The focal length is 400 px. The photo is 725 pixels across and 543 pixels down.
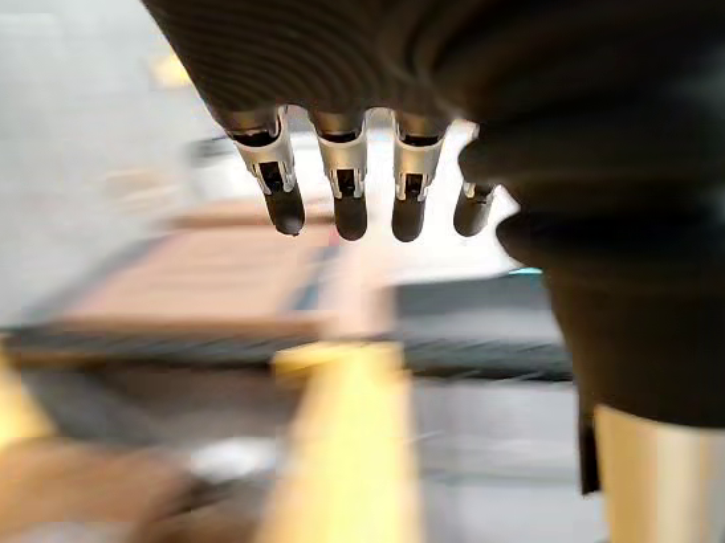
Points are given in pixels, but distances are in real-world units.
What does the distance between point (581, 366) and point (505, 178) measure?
0.111 feet

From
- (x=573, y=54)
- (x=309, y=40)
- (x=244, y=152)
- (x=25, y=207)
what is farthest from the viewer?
(x=25, y=207)

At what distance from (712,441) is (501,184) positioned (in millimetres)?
47

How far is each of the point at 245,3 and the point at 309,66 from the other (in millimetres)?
14

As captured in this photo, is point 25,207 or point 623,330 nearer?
point 623,330

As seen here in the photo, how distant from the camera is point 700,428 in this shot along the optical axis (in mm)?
53

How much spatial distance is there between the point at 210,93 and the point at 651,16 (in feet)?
0.268

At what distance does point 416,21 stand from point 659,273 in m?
0.048

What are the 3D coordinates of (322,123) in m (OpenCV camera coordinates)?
(-0.012, -0.046, 0.129)

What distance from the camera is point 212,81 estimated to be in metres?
0.088

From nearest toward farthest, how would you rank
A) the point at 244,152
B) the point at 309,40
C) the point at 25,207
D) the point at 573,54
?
the point at 573,54, the point at 309,40, the point at 244,152, the point at 25,207

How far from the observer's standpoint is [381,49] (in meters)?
0.070

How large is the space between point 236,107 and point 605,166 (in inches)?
3.05

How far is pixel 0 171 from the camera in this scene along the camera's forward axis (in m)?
0.781

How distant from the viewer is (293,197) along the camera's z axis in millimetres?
163

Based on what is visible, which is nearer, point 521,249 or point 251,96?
point 521,249

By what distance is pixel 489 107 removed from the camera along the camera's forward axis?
0.063 m

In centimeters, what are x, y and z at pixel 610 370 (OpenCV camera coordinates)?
(3.8, 1.5, 6.0)

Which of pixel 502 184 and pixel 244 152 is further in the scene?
pixel 244 152

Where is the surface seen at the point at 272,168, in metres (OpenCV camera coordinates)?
(-0.031, -0.035, 0.144)

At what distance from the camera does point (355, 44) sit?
2.79 inches

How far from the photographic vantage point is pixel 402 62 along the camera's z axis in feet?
0.231

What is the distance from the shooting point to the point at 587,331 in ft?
0.202
